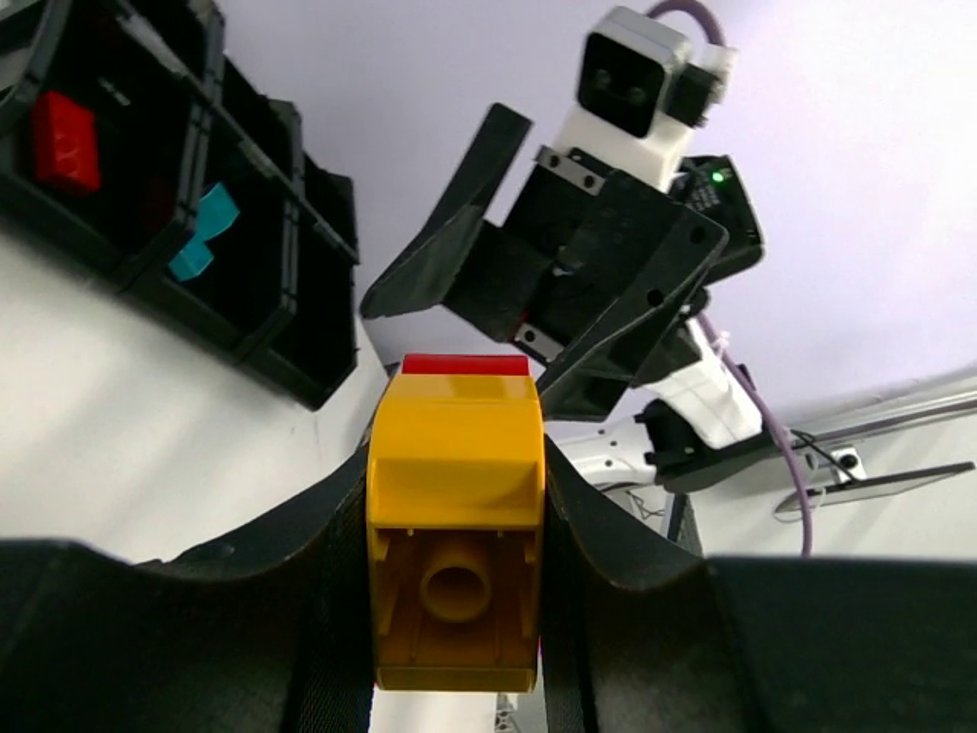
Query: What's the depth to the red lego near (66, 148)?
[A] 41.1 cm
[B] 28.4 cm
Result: A
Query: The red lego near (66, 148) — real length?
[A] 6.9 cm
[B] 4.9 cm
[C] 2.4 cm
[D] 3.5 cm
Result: A
